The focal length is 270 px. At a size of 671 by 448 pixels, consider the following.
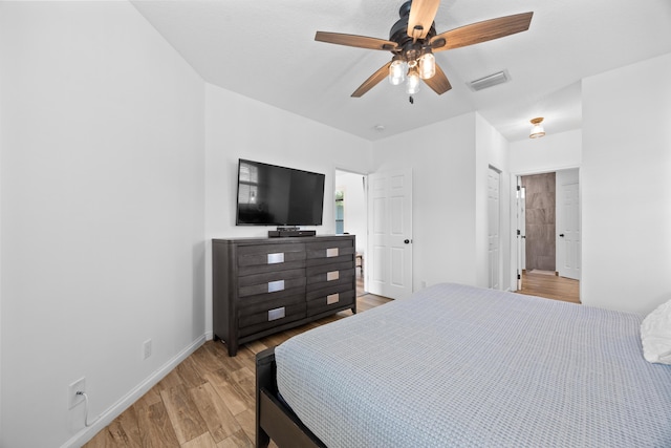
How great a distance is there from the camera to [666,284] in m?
2.25

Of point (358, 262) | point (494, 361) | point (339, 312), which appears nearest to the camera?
point (494, 361)

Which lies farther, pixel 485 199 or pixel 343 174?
pixel 343 174

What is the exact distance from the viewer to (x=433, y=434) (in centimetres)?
71

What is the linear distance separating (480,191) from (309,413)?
10.8 feet

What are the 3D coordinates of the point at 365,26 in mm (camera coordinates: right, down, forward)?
(213, -1405, 1899)

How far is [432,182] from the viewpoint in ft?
12.3

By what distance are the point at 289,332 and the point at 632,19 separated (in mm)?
3776

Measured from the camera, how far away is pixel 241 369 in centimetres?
215

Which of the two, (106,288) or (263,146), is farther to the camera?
(263,146)

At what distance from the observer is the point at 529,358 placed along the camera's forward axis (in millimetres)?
1081

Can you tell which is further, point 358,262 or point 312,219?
point 358,262

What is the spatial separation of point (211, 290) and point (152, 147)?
1.42 m

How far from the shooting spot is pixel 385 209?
4.29m

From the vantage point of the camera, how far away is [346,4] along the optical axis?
1707 millimetres

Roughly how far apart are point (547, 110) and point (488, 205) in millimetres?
1304

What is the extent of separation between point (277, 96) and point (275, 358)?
8.81ft

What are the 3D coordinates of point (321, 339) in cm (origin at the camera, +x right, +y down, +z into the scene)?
(-7, 53, 123)

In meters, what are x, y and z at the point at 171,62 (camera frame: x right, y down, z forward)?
(-1.32, -1.30, 2.14)

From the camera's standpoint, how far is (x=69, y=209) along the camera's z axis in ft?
4.50

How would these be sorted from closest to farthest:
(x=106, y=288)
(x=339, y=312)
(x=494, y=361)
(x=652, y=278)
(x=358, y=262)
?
(x=494, y=361) < (x=106, y=288) < (x=652, y=278) < (x=339, y=312) < (x=358, y=262)

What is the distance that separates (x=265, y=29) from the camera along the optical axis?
195cm

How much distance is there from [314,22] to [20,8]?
1491mm
